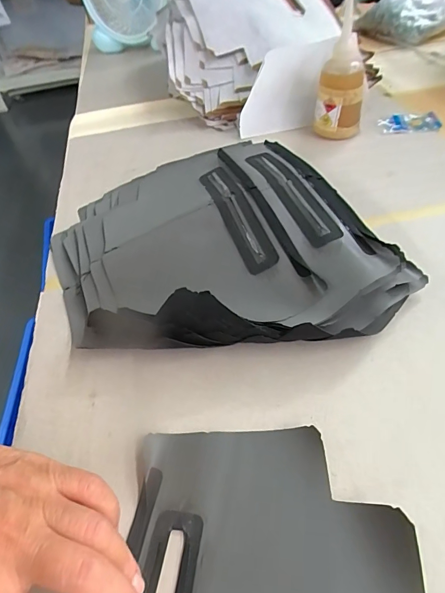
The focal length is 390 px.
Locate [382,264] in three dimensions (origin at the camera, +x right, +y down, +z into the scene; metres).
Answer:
(0.126, -0.025, 0.304)

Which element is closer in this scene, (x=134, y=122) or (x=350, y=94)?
(x=350, y=94)

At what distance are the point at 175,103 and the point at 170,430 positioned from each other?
23.77 inches

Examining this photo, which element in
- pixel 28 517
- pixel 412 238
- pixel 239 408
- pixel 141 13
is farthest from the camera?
pixel 141 13

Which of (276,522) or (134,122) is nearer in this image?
(276,522)

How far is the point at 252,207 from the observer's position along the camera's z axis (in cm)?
36.6

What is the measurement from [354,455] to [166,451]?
0.13 meters

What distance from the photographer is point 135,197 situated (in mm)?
471

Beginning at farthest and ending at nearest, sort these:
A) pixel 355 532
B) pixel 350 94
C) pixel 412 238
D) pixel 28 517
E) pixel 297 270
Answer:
pixel 350 94 > pixel 412 238 > pixel 297 270 > pixel 355 532 > pixel 28 517

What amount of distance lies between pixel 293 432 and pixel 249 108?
0.48 metres

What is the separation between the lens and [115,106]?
72.0 centimetres

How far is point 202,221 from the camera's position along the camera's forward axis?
37.3 cm

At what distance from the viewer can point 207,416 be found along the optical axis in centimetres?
28.6

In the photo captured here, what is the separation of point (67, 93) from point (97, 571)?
109.03 inches

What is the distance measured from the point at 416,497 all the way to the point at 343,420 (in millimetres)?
62

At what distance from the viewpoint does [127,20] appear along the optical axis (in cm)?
88.3

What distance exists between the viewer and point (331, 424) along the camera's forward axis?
0.890 feet

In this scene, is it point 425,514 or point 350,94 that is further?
point 350,94

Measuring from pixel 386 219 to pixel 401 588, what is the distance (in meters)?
0.34

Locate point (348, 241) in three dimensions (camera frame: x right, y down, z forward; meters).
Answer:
(0.106, -0.046, 0.324)

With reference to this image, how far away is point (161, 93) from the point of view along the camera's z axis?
2.396 feet

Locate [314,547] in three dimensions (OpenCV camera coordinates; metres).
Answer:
(0.053, 0.145, 0.222)

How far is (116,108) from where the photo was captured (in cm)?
70.8
